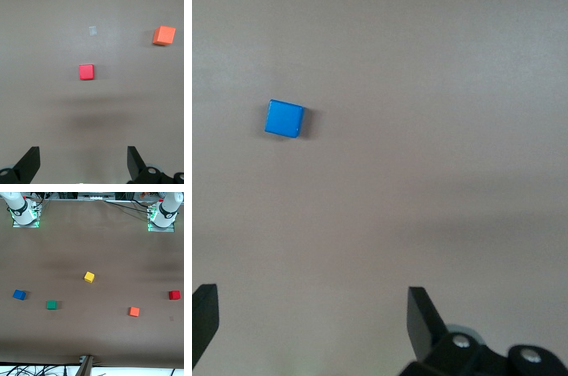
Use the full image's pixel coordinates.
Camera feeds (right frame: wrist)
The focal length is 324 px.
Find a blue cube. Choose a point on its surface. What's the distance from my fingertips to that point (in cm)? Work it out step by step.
Where the fingertips would meet: pixel (315, 294), depth ≈ 16.4 cm
Blue cube: pixel (284, 119), depth ≈ 49.3 cm
Ahead = object depth - fingertip depth = 49.3 - 16.4 = 32.9 cm
Right of the fingertips ≈ -6.9 cm
Down from the fingertips ≈ -14.8 cm
Total distance = √(ahead² + right² + down²) = √(32.9² + (-6.9)² + (-14.8)²) = 36.7 cm
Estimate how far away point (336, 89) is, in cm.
52.8
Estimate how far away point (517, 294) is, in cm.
59.4
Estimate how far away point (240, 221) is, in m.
0.573
